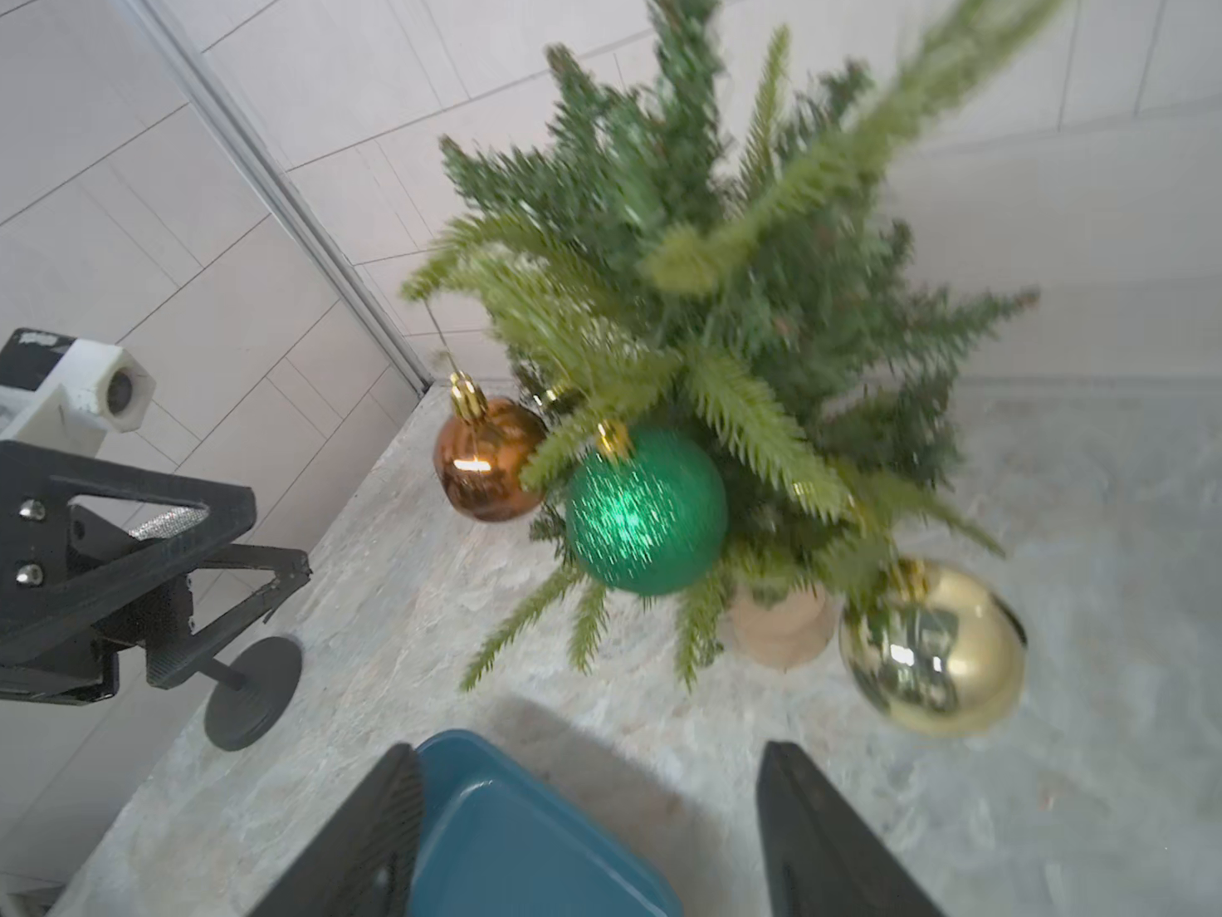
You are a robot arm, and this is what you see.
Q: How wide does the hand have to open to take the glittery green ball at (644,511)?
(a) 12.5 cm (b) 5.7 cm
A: (b) 5.7 cm
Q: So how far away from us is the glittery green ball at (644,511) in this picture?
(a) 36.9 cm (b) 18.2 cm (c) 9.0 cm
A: (b) 18.2 cm
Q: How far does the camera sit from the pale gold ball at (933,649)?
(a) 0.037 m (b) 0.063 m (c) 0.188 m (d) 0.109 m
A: (c) 0.188 m
